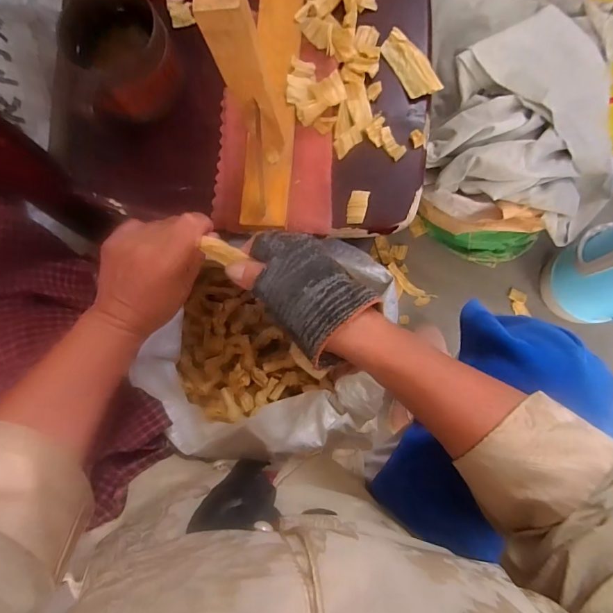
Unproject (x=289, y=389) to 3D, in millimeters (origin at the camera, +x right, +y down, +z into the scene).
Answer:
(-27, 129, 606)

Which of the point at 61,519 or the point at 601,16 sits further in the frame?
the point at 601,16

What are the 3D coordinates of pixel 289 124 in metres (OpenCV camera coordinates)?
(-0.017, -0.186, 0.409)

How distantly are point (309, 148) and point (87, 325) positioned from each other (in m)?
0.277

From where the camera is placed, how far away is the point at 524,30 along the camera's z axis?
2.091ft

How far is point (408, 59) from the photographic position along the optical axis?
422mm

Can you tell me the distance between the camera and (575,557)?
22.1 centimetres

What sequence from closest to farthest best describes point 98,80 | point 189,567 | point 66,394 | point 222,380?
point 189,567 < point 66,394 < point 98,80 < point 222,380

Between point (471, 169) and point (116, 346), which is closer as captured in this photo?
point (116, 346)

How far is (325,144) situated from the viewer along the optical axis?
415 millimetres

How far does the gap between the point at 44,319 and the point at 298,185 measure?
305mm

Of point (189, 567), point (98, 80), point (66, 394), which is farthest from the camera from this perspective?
point (98, 80)

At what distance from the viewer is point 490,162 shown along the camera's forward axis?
62.9 centimetres

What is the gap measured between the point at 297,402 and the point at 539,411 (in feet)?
1.165

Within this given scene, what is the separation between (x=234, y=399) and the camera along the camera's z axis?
0.571m

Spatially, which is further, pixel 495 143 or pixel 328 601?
pixel 495 143

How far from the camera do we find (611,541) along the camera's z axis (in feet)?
0.700

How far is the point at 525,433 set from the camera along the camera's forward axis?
25.5cm

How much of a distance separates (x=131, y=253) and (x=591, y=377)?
39.5cm

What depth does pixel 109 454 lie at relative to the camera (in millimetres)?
386

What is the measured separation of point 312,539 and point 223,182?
1.157 ft

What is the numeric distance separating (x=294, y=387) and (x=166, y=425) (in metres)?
0.223

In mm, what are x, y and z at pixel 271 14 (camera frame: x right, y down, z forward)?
(-36, -304, 418)
